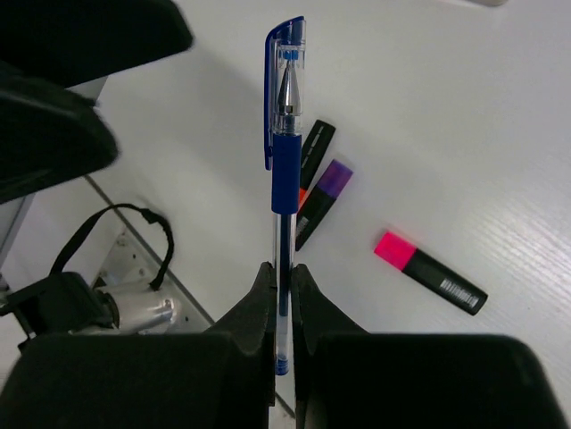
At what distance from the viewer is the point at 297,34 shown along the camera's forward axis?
110mm

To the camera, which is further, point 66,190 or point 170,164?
point 66,190

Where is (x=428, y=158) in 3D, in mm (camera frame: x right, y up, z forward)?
(130, 57, 332)

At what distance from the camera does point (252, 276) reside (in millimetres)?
417

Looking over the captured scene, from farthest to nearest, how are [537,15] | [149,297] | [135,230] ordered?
1. [135,230]
2. [149,297]
3. [537,15]

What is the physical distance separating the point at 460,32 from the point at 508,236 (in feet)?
0.622

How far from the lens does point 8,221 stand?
639mm

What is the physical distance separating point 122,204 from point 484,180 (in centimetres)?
45.7

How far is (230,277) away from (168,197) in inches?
5.60

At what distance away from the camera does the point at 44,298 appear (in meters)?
0.344

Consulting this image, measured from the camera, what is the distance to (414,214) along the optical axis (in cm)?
33.8

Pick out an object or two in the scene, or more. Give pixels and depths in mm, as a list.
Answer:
- blue pen [285, 171]: 125 mm

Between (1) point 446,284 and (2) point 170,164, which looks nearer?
(1) point 446,284

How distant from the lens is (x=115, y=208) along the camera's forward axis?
1.687 ft

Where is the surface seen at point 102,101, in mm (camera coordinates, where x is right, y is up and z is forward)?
(-287, 177, 525)

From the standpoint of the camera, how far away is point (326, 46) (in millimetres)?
373

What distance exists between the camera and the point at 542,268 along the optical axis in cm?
29.5

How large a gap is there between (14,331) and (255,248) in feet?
1.655
